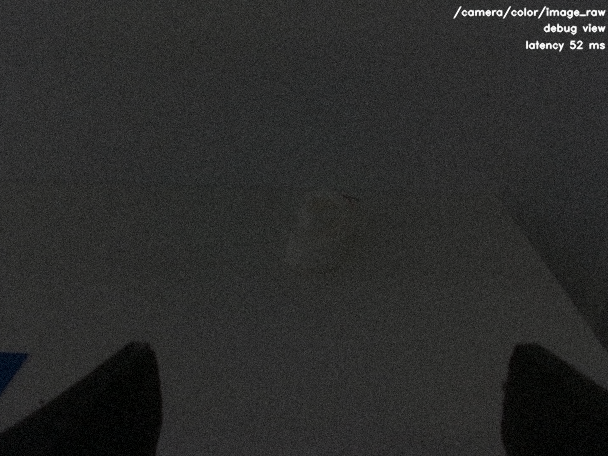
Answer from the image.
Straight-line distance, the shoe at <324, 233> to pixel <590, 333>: 21.5 cm.
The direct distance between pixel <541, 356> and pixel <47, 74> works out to 61.0 cm.
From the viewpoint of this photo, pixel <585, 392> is 9.5 cm away.
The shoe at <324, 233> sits 48.8 cm from the camera.
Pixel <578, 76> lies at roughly 59.9 cm from the camera.
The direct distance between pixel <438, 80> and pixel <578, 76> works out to 14.3 cm.
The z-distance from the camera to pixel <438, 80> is 60.0 cm.
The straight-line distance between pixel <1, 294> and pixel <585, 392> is 44.9 cm.
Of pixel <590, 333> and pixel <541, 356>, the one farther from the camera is pixel <590, 333>.
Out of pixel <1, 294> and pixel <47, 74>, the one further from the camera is pixel <47, 74>.
